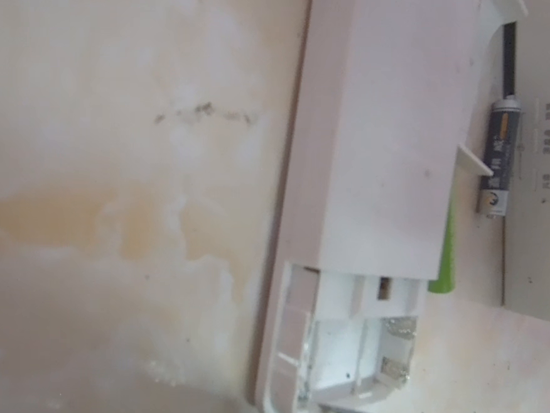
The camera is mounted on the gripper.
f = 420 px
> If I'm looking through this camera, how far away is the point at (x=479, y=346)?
8.0 inches.
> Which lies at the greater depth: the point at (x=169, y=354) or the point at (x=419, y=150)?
The point at (x=419, y=150).
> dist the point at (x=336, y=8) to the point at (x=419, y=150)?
1.4 inches.
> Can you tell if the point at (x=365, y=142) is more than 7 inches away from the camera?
No.
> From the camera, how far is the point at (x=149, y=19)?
2.8 inches.
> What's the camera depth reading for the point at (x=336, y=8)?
3.6 inches.
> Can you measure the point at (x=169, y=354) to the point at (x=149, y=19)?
2.2 inches.
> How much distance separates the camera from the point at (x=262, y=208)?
3.7 inches.
